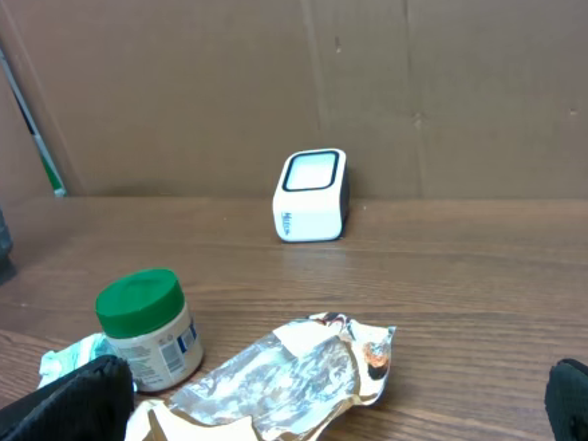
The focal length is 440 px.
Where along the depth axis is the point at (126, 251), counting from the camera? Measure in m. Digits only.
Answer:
0.665
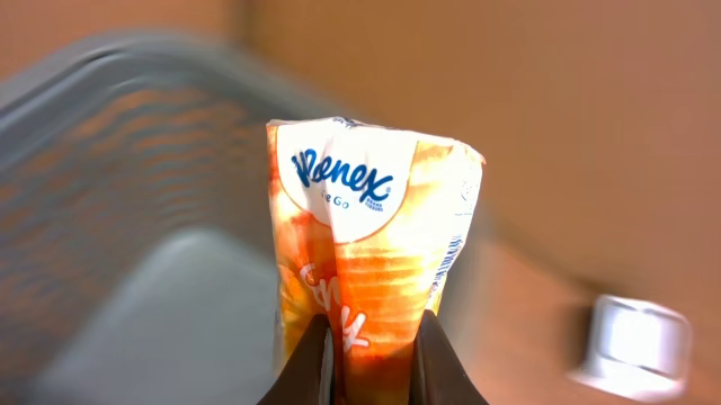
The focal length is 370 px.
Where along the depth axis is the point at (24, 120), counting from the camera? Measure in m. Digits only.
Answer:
0.227
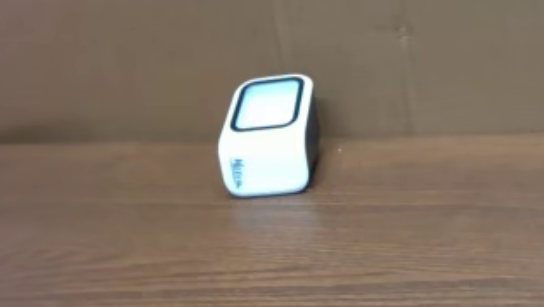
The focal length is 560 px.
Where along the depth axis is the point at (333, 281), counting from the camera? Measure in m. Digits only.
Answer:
0.423
